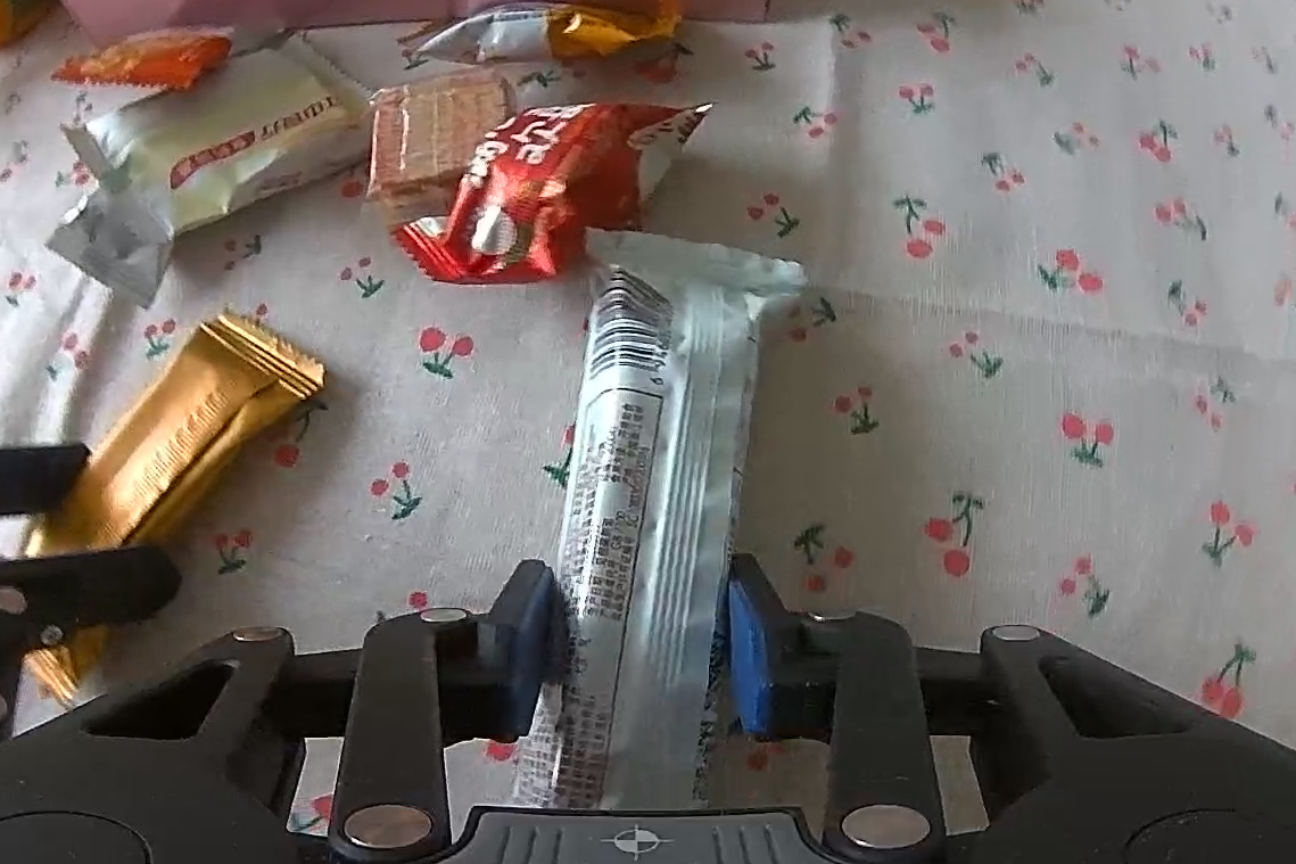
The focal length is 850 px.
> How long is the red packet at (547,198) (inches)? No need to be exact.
3 in
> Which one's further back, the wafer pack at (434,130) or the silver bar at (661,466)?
the wafer pack
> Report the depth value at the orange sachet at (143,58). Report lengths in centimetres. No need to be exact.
20 cm
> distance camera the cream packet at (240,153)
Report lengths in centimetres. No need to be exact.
20 cm
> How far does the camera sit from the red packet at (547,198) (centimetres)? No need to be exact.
18 cm
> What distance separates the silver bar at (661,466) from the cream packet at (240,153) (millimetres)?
148 mm
